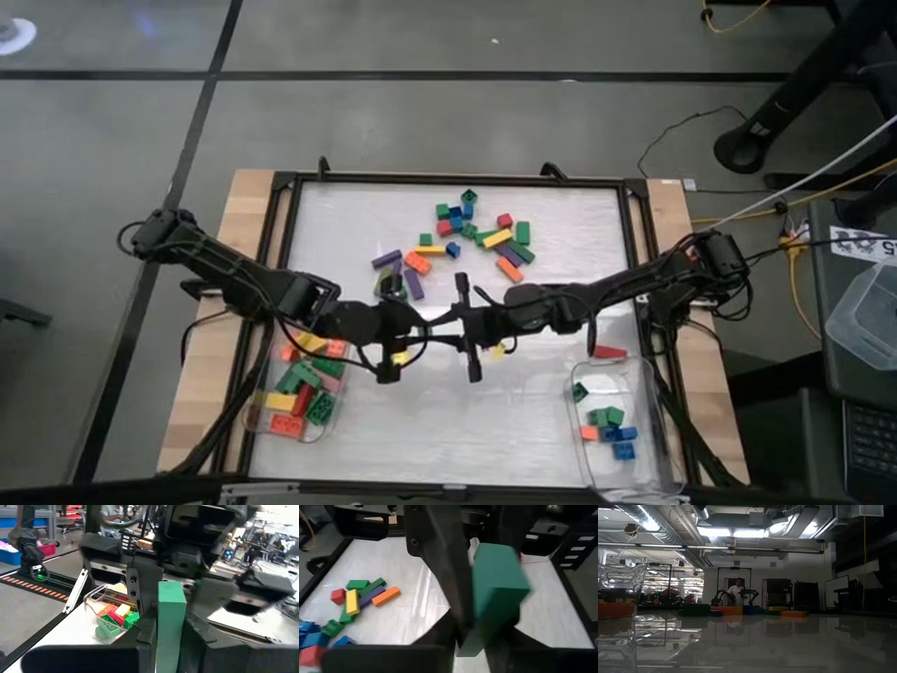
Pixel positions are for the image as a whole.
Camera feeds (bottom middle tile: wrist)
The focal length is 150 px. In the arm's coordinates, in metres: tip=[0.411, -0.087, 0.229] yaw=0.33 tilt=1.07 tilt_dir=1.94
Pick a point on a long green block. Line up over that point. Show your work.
Long green block: pixel (497, 587)
Where the gripper would land: (463, 616)
Gap right in the picture ~ 0.010 m
Gap up in the picture ~ -0.023 m (as if seen from straight overhead; perspective puts the point's pixel above the landing spot)
Picture right, in the arm's axes = (cos(yaw), sin(yaw)) = (cos(0.33), sin(0.33)) = (0.946, 0.324)
Picture up, in the arm's axes = (-sin(yaw), cos(yaw)) = (-0.324, 0.946)
Move = gap right * picture right + gap up * picture up = 0.010 * (0.946, 0.324) + (-0.023) * (-0.324, 0.946) = (0.017, -0.019) m
New position = tip + move = (0.411, -0.087) + (0.017, -0.019) = (0.428, -0.106) m
Distance to move = sqrt(0.017**2 + (-0.019)**2) = 0.025 m
Lined up already (within 0.02 m)? 0.025 >= 0.02, so no
